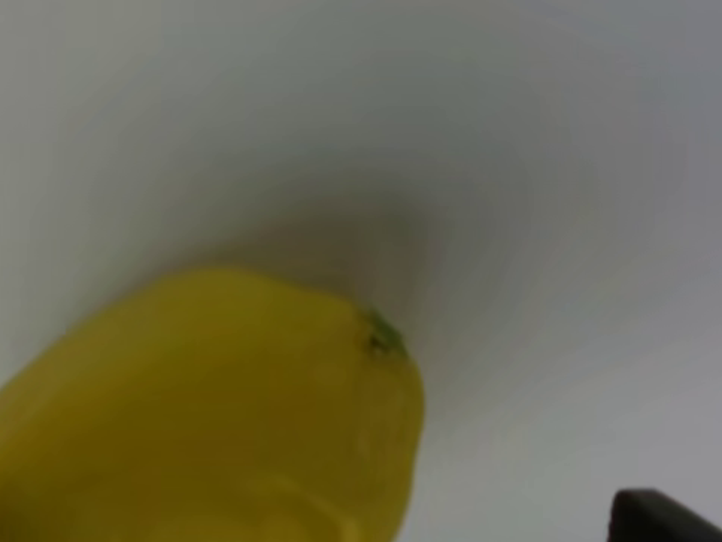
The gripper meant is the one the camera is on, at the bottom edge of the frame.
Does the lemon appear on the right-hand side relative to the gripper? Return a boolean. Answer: false
